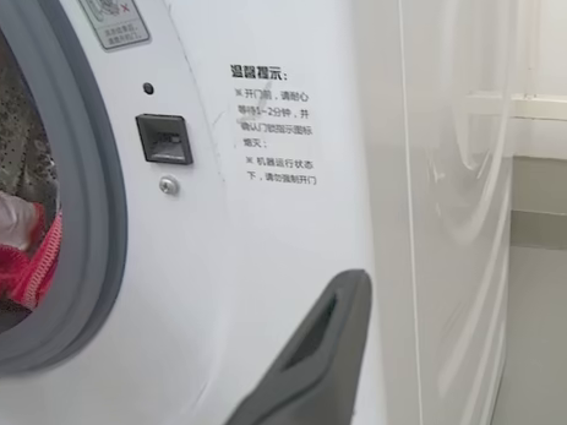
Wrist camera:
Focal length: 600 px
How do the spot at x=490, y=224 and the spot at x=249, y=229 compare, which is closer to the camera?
the spot at x=249, y=229

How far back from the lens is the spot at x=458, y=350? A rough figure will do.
roughly 446 millimeters

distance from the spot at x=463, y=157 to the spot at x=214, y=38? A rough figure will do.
roughly 213 millimeters

